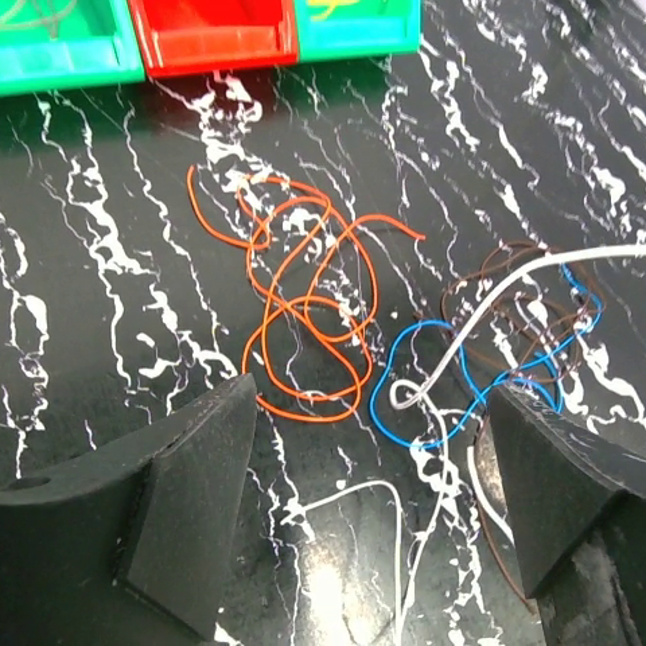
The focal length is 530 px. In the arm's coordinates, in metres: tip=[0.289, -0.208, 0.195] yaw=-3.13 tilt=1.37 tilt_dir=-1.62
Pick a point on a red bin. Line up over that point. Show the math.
Red bin: at (187, 37)
Going straight down, the gripper lands at: (292, 505)
Offset right in the image ≈ -0.113 m
Offset up in the image ≈ 0.313 m
Image right, in the arm's axes = (cos(yaw), sin(yaw)) = (cos(-3.13), sin(-3.13)) = (-1.000, -0.012)
Image up, in the arm's axes = (-sin(yaw), cos(yaw)) = (0.012, -1.000)
Move = offset right × image right + offset up × image up = -0.113 × (-1.000, -0.012) + 0.313 × (0.012, -1.000) = (0.117, -0.312) m
New position = tip + move = (0.289, -0.208) + (0.117, -0.312) = (0.406, -0.520) m
Length of the move = √(0.117² + (-0.312)²) = 0.333 m
Lined up before the move (within 0.02 m)? 0.333 ≥ 0.02, so no
